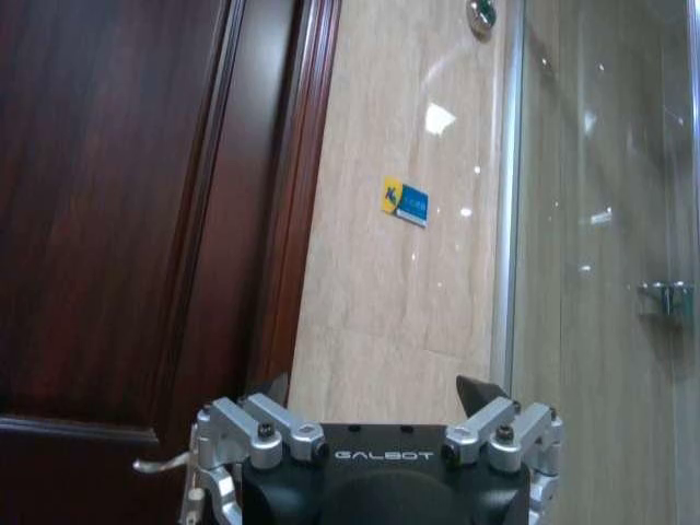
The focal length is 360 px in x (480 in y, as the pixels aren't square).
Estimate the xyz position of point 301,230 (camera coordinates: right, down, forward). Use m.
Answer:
(-0.105, -0.053, 0.677)

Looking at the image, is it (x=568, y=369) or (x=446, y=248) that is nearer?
(x=446, y=248)

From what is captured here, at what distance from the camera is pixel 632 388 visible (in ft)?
3.679

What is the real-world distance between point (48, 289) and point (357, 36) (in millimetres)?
699

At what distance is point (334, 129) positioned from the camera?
2.455ft

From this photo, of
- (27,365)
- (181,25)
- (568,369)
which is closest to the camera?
(27,365)

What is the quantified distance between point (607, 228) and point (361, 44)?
93.3cm

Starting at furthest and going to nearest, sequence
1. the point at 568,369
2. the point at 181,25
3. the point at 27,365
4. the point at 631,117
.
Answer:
the point at 631,117, the point at 568,369, the point at 181,25, the point at 27,365

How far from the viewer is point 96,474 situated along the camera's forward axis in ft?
1.943

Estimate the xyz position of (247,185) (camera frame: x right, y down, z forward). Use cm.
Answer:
(-23.0, -13.0, 74.9)

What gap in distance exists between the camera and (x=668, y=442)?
1.163m

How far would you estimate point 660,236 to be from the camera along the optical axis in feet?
4.236

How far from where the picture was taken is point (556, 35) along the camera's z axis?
1.121 metres

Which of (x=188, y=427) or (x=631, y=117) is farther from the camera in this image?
(x=631, y=117)

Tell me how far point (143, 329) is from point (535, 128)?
1.067 meters

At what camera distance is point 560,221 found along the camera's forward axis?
41.15 inches

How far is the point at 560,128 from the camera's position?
1.090 m

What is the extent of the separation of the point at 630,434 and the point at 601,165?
64.6 cm

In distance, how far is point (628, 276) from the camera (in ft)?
3.900

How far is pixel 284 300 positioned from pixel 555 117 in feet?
3.103

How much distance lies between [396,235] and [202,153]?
0.426m

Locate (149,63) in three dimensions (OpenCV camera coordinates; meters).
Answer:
(-0.412, -0.303, 0.697)

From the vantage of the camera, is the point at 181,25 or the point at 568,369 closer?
the point at 181,25
